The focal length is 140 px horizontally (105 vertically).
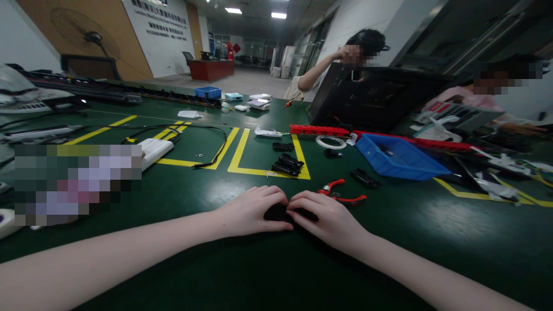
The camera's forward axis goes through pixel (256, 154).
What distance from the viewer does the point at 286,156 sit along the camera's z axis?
381 millimetres

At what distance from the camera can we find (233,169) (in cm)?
33.5

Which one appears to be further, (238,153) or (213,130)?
(213,130)

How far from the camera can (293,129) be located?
49.1 centimetres

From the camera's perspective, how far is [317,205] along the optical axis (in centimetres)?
20.4

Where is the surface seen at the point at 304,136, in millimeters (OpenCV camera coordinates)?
(180, -92, 523)

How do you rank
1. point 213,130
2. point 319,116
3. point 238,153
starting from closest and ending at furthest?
point 238,153 < point 213,130 < point 319,116

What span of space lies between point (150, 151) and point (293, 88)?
139.1cm

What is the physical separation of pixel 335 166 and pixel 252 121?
397 mm

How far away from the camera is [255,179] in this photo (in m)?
0.319

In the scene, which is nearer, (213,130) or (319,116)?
(213,130)

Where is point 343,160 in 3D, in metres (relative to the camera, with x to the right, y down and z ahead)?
(0.261, 0.020, 0.414)

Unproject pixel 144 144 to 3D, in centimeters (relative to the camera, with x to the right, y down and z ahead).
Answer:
(-28.0, -3.5, 34.7)

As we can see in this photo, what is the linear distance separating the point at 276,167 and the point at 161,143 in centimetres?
30.5

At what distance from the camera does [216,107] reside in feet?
2.314

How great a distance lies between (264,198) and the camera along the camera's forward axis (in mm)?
217

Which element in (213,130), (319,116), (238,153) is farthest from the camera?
(319,116)

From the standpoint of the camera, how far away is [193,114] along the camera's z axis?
575 millimetres

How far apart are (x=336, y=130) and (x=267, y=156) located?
0.300 m

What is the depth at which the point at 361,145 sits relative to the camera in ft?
1.517

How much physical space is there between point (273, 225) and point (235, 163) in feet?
0.663

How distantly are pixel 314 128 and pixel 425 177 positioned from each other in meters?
0.328
